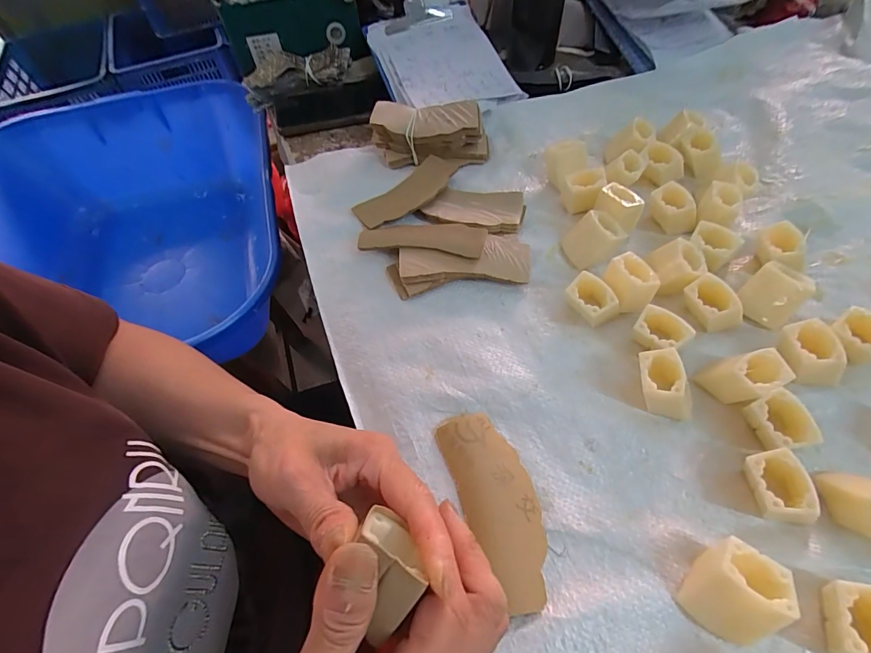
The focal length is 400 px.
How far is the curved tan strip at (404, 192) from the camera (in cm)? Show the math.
Endpoints: (363, 225), (457, 162)
Real span ≈ 11.5 cm
Span in pixels = √((457 - 363)² + (225 - 162)²) = 113 px
Distance = focal length × real span / span in pixels = 400 × 11.5 / 113 = 40.7 cm
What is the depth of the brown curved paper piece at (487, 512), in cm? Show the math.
Endpoints: (466, 413), (540, 612)
Real span ≈ 13.3 cm
Span in pixels = √((540 - 466)² + (612 - 413)²) = 212 px
Distance = focal length × real span / span in pixels = 400 × 13.3 / 212 = 25.1 cm
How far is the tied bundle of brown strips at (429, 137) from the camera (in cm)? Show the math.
Endpoints: (372, 133), (485, 133)
Real span ≈ 12.1 cm
Span in pixels = 485 - 372 = 113 px
Distance = focal length × real span / span in pixels = 400 × 12.1 / 113 = 42.8 cm
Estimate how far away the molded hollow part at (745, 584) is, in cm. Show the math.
Endpoints: (698, 556), (798, 619)
Real span ≈ 6.3 cm
Span in pixels = √((798 - 698)² + (619 - 556)²) = 118 px
Distance = focal length × real span / span in pixels = 400 × 6.3 / 118 = 21.4 cm
